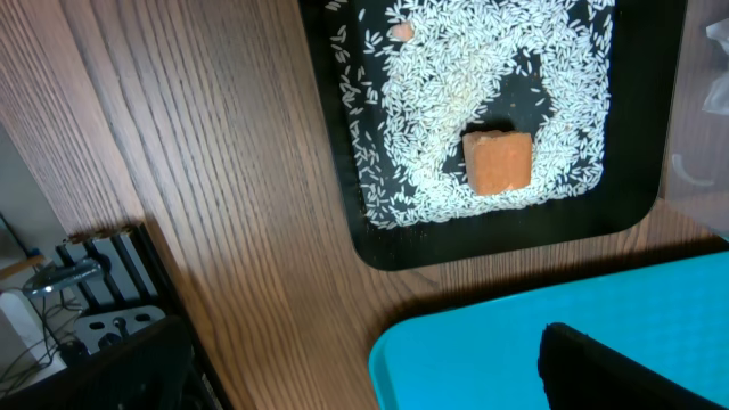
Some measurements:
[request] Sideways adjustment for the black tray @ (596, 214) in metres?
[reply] I'd say 0.165 m right.
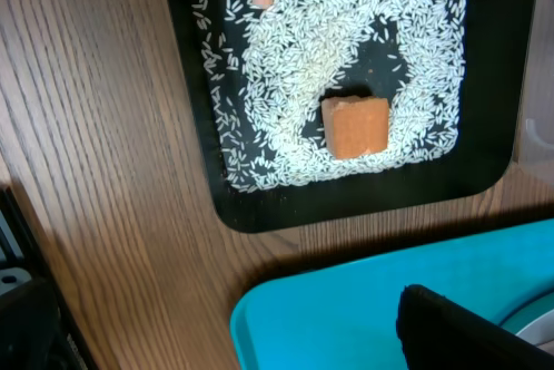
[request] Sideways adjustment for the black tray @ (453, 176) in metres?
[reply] I'd say 0.165 m right.
